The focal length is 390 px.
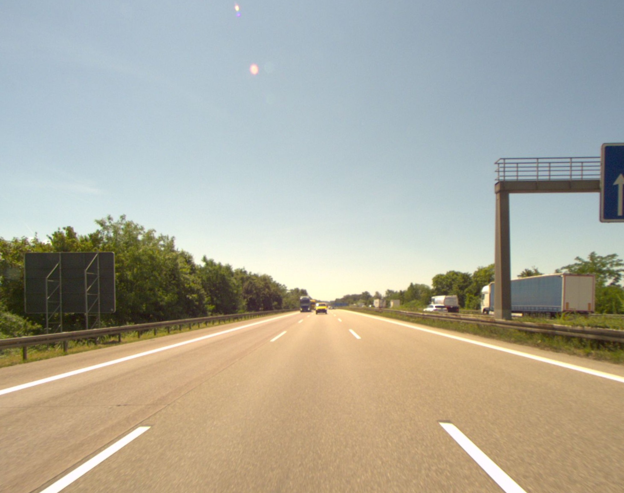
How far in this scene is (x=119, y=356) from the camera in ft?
44.4

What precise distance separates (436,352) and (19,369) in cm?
1244

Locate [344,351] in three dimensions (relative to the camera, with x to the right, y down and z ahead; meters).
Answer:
(1.11, 3.62, 12.79)

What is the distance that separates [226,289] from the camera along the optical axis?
5202 cm

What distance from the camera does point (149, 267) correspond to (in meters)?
32.2

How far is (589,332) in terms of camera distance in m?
9.72

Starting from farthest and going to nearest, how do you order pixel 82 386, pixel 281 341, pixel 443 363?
pixel 281 341
pixel 443 363
pixel 82 386

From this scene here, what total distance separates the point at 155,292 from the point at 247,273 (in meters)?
47.7

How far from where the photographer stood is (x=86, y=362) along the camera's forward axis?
12.1m

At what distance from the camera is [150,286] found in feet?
101

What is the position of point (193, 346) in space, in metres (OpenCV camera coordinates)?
(-5.02, 4.29, 16.07)

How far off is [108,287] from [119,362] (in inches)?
354

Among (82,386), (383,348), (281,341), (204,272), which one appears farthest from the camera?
(204,272)

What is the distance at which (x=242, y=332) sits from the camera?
23.3 metres

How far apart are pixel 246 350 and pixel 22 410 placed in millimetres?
8074

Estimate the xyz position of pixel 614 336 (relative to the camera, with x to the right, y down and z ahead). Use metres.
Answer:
(7.24, 2.17, 8.85)

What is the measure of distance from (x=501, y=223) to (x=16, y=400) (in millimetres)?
18160

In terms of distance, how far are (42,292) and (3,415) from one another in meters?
15.8

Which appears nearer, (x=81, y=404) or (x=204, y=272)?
(x=81, y=404)

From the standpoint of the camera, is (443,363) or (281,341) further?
(281,341)

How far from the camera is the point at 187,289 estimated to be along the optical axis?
4040 cm

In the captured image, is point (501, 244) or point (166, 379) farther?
point (501, 244)

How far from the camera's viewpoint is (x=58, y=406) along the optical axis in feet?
21.5
